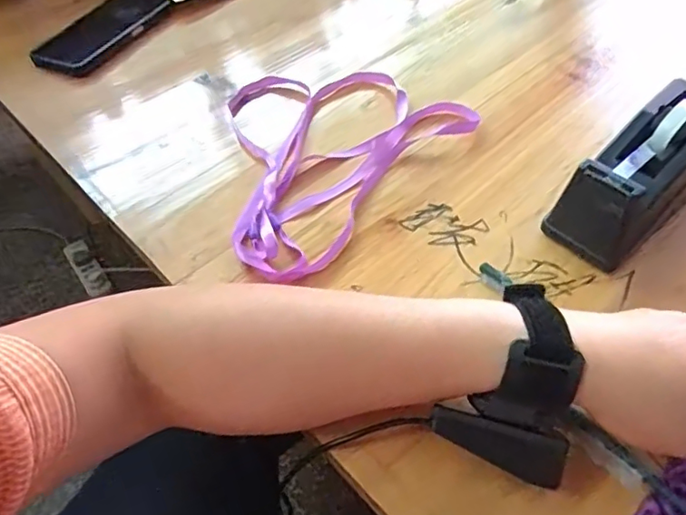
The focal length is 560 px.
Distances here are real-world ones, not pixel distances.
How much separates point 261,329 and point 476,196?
0.232 m

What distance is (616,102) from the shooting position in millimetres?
517

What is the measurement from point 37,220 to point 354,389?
1680 mm

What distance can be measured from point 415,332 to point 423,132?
257mm

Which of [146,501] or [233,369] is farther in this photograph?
[146,501]

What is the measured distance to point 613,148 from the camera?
39.2 cm

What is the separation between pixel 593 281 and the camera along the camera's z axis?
1.260 ft

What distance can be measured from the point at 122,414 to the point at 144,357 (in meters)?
0.032

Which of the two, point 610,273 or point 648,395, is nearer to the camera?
point 648,395

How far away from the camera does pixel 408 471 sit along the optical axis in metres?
0.307

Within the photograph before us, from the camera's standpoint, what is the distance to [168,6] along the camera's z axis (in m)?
0.662

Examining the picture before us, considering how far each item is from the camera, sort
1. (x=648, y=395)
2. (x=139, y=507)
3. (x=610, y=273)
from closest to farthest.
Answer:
(x=648, y=395) < (x=610, y=273) < (x=139, y=507)

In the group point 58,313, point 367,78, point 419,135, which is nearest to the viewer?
point 58,313

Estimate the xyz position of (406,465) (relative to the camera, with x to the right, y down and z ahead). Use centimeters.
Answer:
(3.5, 11.6, 30.9)

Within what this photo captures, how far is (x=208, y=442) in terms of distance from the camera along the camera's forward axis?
24.66 inches

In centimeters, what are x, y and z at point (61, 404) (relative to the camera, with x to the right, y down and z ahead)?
(-12.9, 6.7, 25.3)

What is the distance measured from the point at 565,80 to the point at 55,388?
1.675ft

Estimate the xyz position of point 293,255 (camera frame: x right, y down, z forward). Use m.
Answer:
(-0.036, -0.002, 0.407)

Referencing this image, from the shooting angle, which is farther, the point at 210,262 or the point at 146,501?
the point at 146,501

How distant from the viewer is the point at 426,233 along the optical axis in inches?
16.43

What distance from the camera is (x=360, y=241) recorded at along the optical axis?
41.5 centimetres

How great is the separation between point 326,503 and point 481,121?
0.759 meters

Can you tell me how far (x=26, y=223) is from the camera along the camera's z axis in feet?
5.478
